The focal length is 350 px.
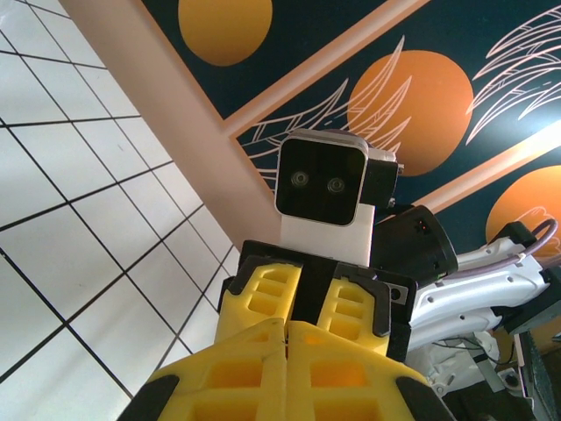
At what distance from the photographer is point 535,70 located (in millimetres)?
615

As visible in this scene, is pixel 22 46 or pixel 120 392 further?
pixel 22 46

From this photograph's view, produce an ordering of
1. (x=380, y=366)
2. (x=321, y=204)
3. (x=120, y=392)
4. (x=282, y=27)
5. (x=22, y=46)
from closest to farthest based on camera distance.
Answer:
(x=380, y=366) → (x=321, y=204) → (x=120, y=392) → (x=22, y=46) → (x=282, y=27)

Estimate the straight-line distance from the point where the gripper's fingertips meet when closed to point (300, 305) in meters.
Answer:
0.086

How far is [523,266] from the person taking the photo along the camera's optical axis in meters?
0.358

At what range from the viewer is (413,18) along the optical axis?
1.998ft

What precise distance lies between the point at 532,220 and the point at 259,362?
816 mm

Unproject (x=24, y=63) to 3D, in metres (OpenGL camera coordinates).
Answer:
(-0.327, 0.192, -0.442)

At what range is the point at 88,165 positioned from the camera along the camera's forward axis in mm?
446

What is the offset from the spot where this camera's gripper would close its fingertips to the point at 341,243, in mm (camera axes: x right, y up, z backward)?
(31, 18, -87)

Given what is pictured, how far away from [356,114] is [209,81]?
0.966 feet

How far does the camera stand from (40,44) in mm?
494

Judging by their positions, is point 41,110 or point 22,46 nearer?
point 41,110

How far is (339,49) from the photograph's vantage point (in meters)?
0.637

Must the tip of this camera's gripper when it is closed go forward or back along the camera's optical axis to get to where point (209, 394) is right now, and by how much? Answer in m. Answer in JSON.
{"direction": "back", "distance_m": 0.035}

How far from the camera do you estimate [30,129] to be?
0.392 m

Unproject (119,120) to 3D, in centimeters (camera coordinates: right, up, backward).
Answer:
(-26.3, 15.2, -57.0)

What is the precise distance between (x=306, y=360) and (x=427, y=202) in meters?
0.700

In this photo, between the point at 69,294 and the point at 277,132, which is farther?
the point at 277,132

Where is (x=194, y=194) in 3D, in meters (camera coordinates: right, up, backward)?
(-0.162, 0.035, -0.662)

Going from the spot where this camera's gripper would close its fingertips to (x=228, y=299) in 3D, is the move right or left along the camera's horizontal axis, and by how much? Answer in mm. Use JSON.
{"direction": "left", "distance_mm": 20}

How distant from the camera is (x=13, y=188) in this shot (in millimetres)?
335

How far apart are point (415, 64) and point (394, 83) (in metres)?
0.048

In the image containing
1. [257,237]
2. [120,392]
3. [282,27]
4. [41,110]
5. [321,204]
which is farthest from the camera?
[257,237]

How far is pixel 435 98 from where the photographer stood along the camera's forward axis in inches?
25.30

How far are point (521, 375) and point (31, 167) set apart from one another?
2.645ft

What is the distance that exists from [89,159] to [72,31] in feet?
0.968
